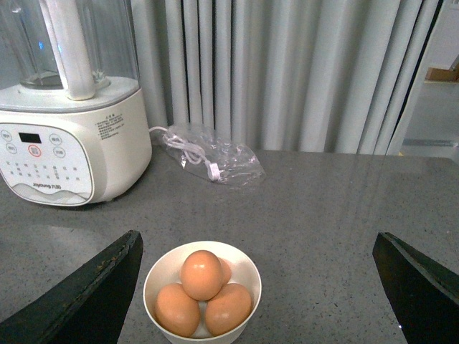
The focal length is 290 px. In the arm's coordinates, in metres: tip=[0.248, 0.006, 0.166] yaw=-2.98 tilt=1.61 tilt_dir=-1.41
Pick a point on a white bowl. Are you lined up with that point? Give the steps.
White bowl: pixel (158, 276)
Going straight down, the gripper lands: below the picture
Gap right in the picture ≈ -0.089 m
Gap up in the picture ≈ 0.140 m
Picture right, in the arm's axes = (cos(yaw), sin(yaw)) = (cos(-2.98), sin(-2.98)) = (-0.987, -0.161)
Picture up, in the arm's axes = (-sin(yaw), cos(yaw)) = (0.161, -0.987)
Move = gap right · picture right + gap up · picture up = -0.089 · (-0.987, -0.161) + 0.140 · (0.161, -0.987) = (0.110, -0.124) m
New position = tip + move = (0.248, 0.006) + (0.110, -0.124) = (0.358, -0.118) m
Length of the move = √(0.110² + (-0.124)²) = 0.166 m
Lined up (within 0.02 m)? 0.166 ≥ 0.02, so no
